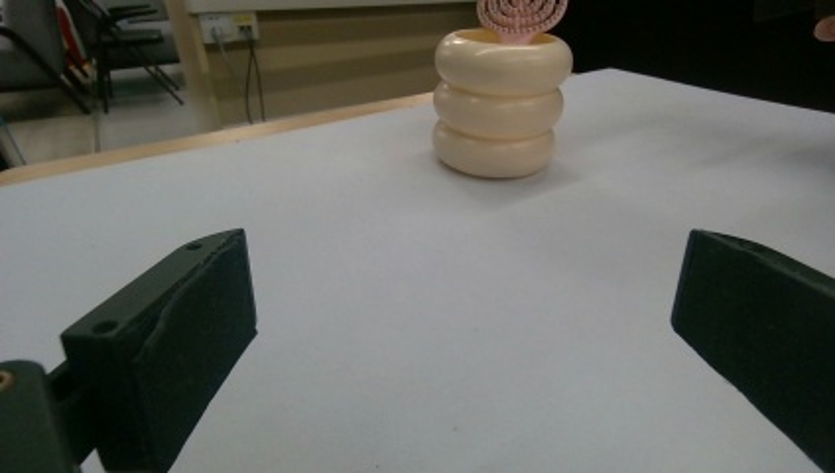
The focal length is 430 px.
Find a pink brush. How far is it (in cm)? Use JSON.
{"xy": [528, 24], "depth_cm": 29.8}
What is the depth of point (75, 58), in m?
3.136
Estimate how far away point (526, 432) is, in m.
0.162
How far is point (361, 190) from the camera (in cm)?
32.7
